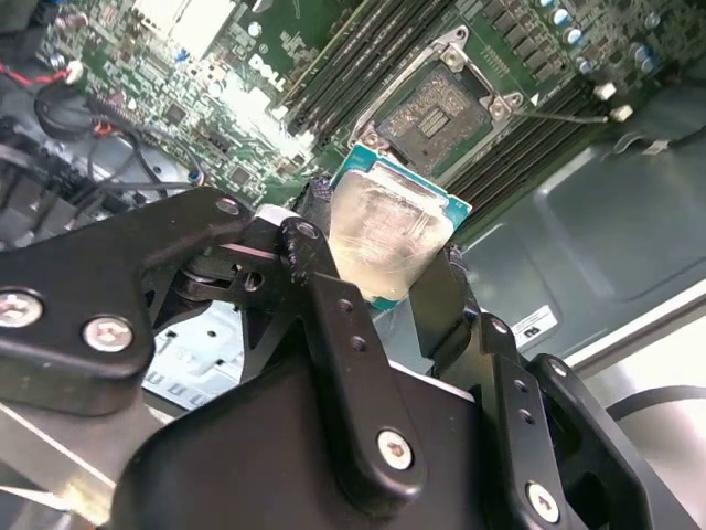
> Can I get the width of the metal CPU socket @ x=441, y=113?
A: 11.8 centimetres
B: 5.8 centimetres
B
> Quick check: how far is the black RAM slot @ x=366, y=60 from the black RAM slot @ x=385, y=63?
1.2 centimetres
